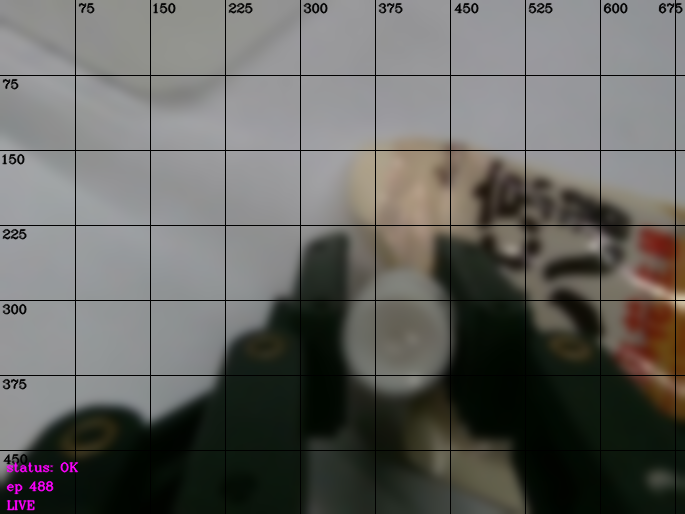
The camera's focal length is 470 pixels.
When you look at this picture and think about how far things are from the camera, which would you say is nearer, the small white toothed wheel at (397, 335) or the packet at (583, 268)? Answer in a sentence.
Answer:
The small white toothed wheel is nearer the lens.
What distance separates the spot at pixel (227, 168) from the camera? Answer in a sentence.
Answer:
I'd estimate 0.132 metres.
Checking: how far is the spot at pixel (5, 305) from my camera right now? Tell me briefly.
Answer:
About 0.108 metres from the camera.
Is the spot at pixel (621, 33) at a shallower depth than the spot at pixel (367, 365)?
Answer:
no
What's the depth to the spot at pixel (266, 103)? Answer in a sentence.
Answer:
The spot at pixel (266, 103) sits about 0.145 metres away.
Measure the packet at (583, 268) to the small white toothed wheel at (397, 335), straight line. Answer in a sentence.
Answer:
That's roughly 0.052 metres.
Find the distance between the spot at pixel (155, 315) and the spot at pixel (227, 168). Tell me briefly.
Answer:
0.047 metres or so.
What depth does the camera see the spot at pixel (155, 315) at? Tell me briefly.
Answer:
Somewhere near 0.110 metres.
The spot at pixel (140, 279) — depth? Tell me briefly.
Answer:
0.114 metres, roughly.
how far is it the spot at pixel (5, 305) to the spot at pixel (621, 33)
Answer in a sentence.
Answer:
That's roughly 0.226 metres.
